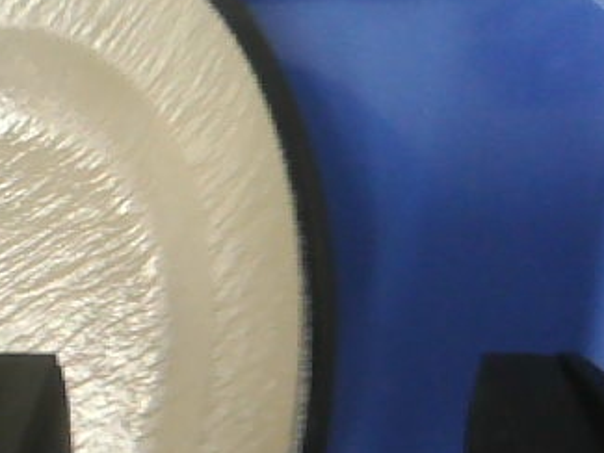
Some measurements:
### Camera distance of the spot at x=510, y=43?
21.8 cm.

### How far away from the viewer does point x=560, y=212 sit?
20.2 cm.

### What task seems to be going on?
The gripper is close to a cream, dark-rimmed object, perhaps to pick it up, though the photo doesn't make the task certain.

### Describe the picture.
A close-up shows part of a shiny, textured cream object with a curved black edge beside a smooth blue surface, with dark gripper tips in the bottom corners.

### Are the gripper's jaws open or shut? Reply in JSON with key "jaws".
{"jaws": "open"}

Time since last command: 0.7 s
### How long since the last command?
It has been 0.7 s since the last command.

